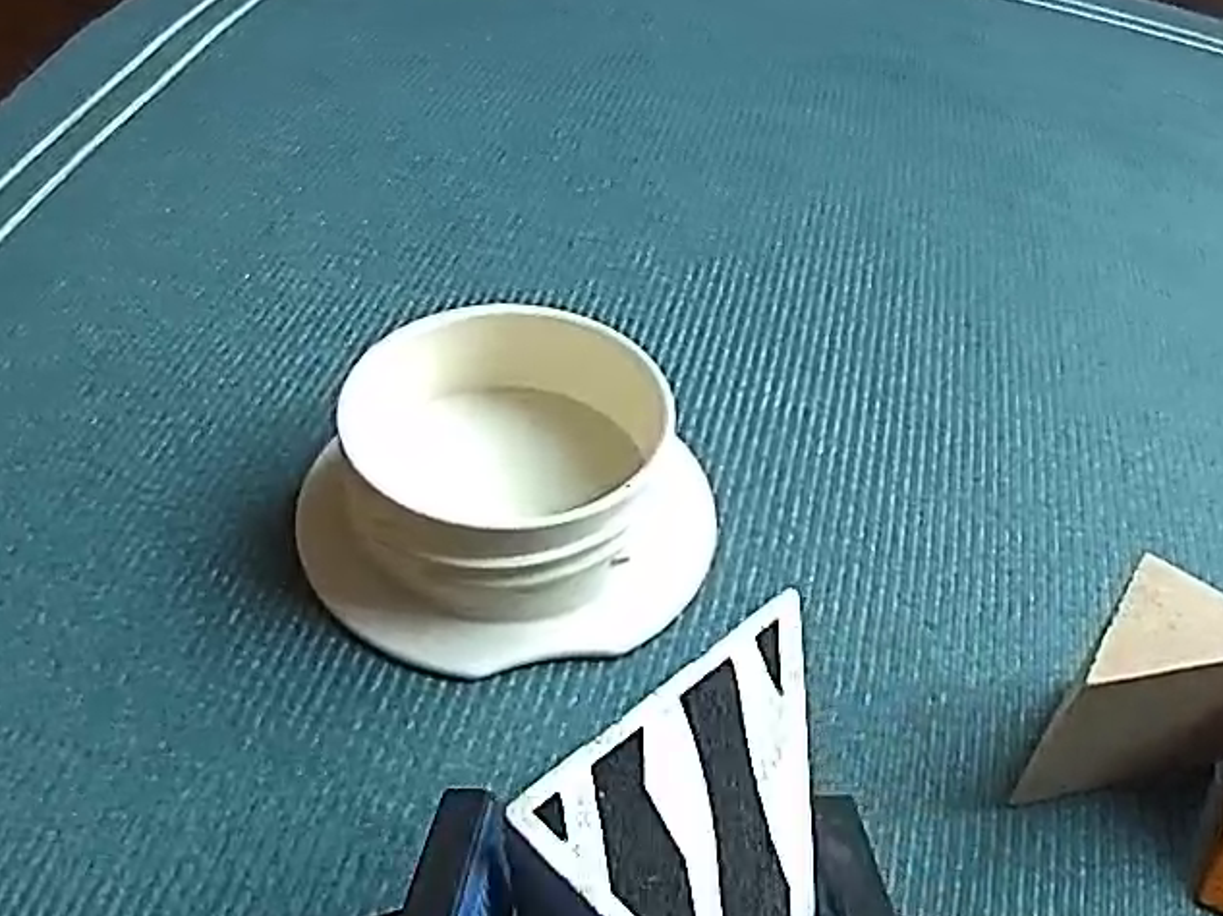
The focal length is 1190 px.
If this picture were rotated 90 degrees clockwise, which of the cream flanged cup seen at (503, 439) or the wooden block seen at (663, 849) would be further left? the wooden block
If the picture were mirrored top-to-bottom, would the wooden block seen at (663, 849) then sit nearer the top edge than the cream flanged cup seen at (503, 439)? yes
